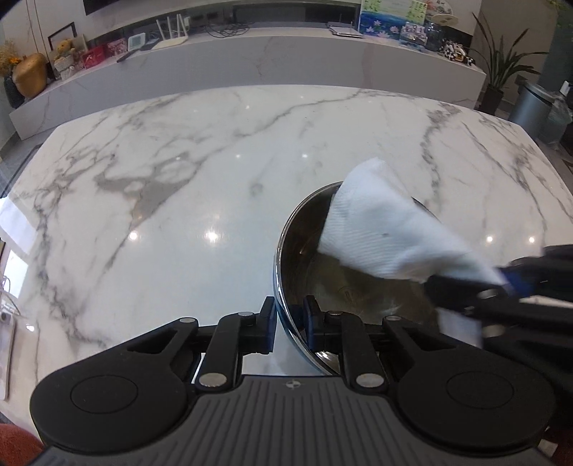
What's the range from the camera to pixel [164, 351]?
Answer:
70 mm from the camera.
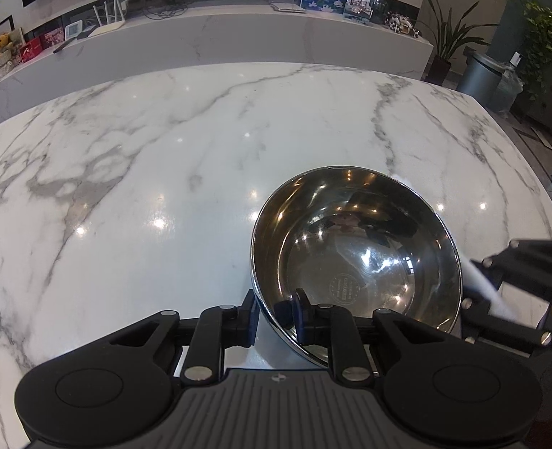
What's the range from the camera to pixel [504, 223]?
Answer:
259 mm from the camera.
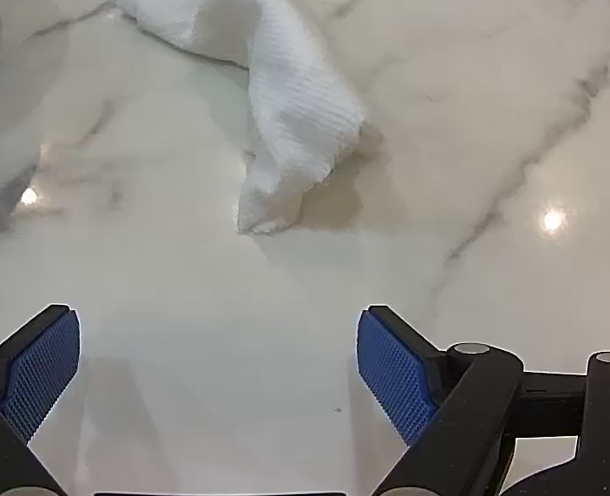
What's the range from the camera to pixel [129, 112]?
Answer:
226 mm from the camera.
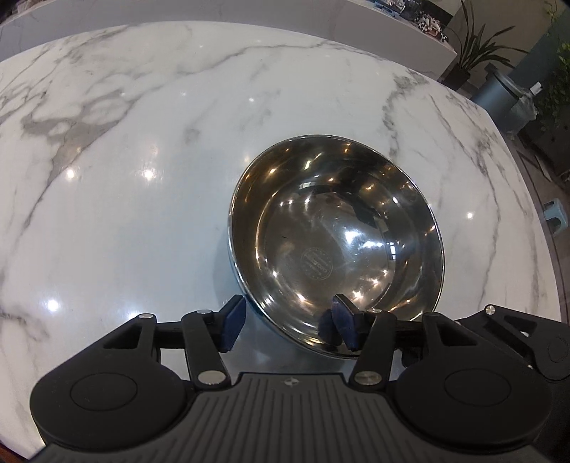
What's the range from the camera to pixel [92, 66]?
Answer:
218 mm from the camera.
